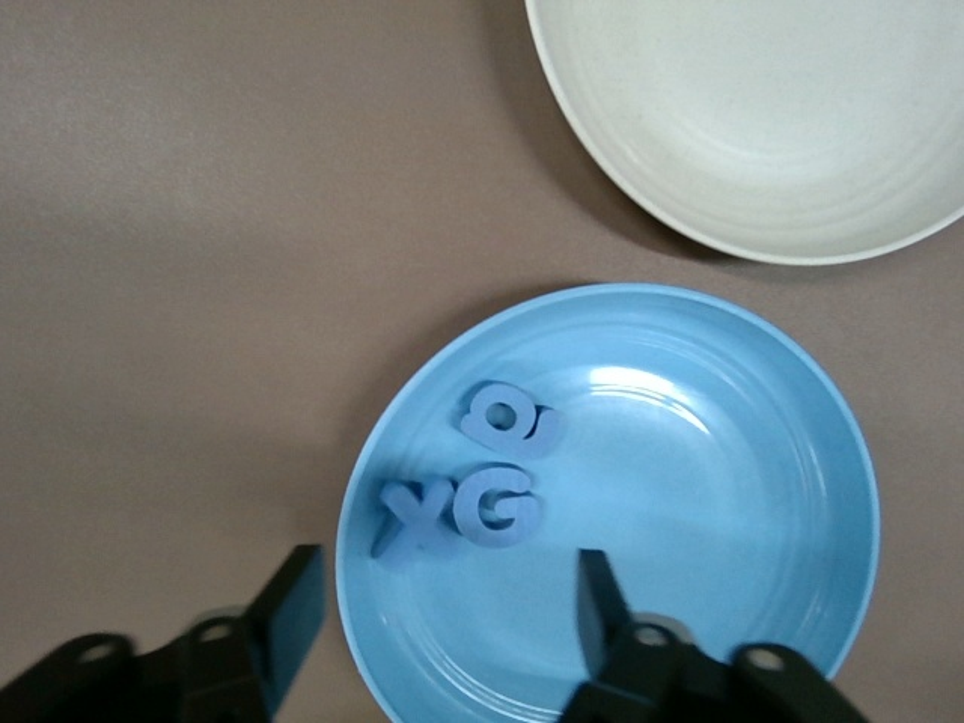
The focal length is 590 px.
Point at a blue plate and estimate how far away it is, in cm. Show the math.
Location: (723, 497)
Edge pixels: (337, 539), (869, 457)
Size in the image = sqrt((869 - 337)^2 + (539 - 457)^2) = 538 px
True size: about 18.7 cm
Depth = focal length * true size / size in the image = 590 * 18.7 / 538 = 20.5 cm
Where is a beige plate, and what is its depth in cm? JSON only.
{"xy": [768, 121], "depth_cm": 20.9}
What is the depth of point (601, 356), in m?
0.213
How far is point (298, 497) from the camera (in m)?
0.220
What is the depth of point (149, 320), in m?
0.206
